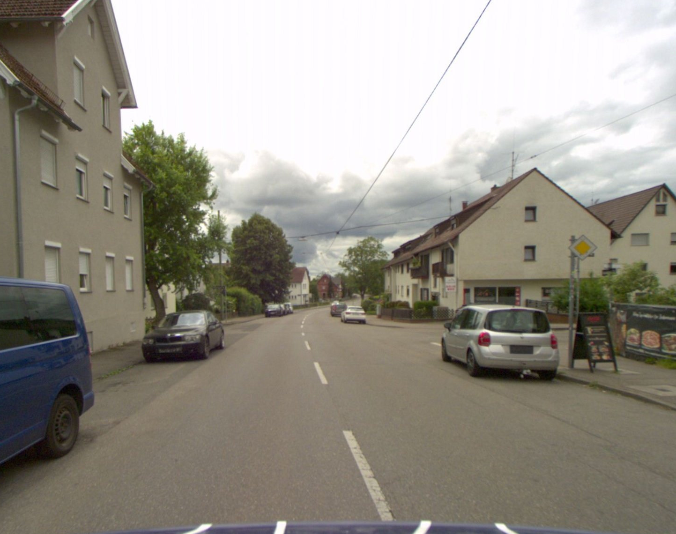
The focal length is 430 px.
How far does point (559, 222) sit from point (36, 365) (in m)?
34.0

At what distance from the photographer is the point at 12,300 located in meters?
3.71

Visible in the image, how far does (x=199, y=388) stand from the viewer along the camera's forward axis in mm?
8307

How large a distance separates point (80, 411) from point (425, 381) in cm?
691

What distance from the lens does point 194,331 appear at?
12.2 m

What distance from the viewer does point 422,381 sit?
9.39m

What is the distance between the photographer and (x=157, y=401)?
283 inches

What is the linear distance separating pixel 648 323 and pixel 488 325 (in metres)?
4.46

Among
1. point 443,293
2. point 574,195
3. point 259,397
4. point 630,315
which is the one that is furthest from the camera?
point 443,293

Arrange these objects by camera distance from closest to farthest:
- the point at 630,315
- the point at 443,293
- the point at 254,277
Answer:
the point at 630,315
the point at 443,293
the point at 254,277

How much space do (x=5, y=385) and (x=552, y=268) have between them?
111 ft

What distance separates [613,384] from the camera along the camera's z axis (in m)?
9.24

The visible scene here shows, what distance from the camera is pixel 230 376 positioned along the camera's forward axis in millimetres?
9574

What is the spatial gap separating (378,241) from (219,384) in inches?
2708

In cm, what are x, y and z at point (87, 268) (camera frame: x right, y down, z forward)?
(-830, 3, 1313)

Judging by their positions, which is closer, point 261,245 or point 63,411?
point 63,411

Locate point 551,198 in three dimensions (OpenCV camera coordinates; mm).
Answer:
(14390, -4511, 32442)

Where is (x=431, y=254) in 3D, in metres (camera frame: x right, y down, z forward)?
(8.18, -0.94, 41.06)

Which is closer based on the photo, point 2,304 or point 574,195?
point 2,304

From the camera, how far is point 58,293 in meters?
11.3

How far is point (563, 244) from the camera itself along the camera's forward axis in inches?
1273

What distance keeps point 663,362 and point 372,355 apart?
7.05 metres

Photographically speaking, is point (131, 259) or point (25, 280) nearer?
point (25, 280)
